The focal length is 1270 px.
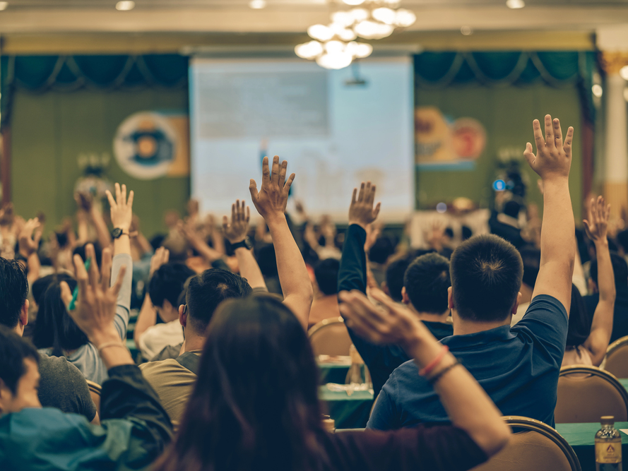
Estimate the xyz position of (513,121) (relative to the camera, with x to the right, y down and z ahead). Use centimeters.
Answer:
(378, -216, 2407)

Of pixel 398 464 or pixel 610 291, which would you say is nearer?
pixel 398 464

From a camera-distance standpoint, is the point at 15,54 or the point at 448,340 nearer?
the point at 448,340

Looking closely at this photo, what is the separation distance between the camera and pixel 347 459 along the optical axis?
2.21 meters

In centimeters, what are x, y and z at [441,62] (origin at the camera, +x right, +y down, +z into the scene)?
(232, -315, 2316)

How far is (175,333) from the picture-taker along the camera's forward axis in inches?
234

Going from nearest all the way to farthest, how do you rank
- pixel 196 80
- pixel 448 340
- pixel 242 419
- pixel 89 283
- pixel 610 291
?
1. pixel 242 419
2. pixel 89 283
3. pixel 448 340
4. pixel 610 291
5. pixel 196 80

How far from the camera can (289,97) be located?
22.2 meters

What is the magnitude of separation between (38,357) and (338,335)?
4640 millimetres

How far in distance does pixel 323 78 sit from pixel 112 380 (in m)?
20.1

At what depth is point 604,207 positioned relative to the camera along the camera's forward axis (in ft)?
17.1

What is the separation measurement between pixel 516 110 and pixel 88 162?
26.5ft

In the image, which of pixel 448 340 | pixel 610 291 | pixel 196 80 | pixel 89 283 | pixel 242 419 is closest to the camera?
pixel 242 419

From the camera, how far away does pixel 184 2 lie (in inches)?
792

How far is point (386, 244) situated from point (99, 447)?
8263 mm

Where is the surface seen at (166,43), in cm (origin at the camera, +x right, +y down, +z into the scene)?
(-262, -341, 2251)

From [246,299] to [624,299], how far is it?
16.8ft

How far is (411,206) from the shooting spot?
74.5 feet

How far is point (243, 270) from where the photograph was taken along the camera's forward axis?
540cm

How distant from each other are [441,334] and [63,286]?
7.92 ft

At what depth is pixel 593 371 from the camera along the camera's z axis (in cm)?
473

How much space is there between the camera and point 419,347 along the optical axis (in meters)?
2.16

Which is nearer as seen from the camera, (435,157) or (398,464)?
(398,464)
